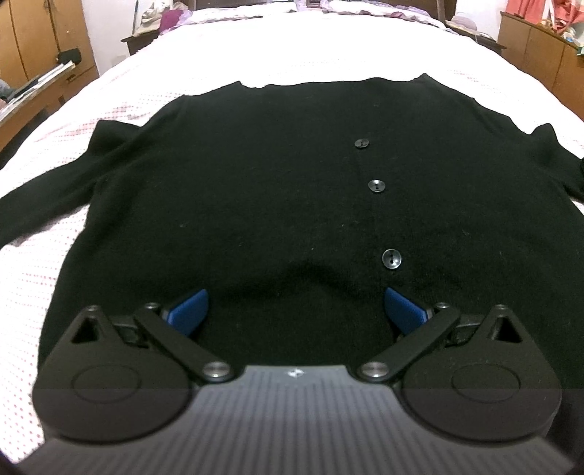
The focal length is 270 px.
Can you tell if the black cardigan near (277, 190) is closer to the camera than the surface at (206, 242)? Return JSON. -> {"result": false}
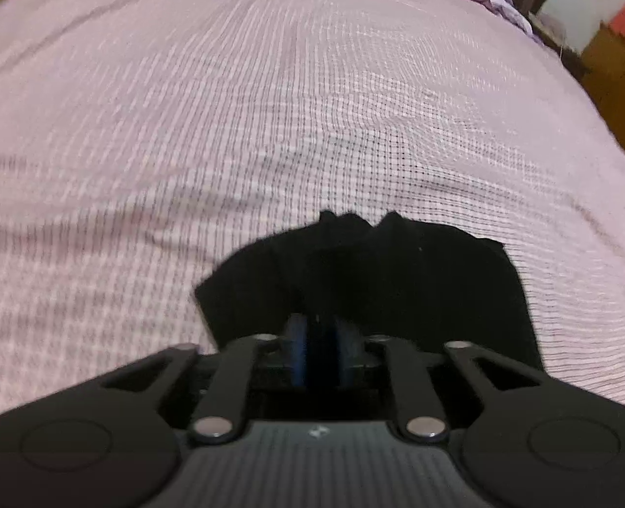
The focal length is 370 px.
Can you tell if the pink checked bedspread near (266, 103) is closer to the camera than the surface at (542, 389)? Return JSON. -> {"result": false}
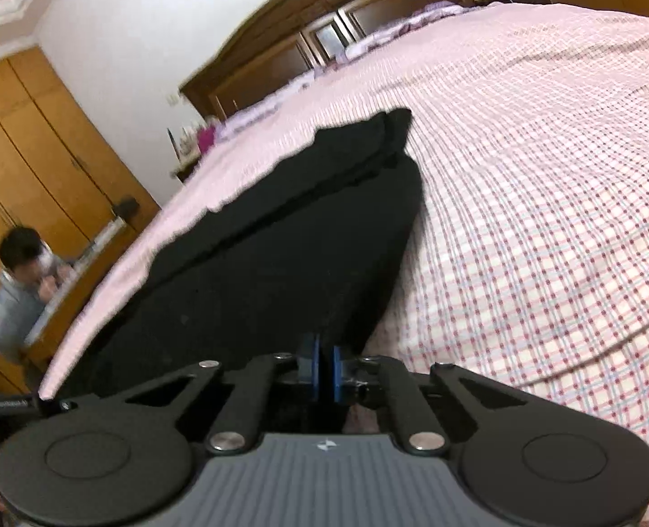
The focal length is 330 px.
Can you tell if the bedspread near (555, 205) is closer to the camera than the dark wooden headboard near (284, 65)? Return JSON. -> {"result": true}
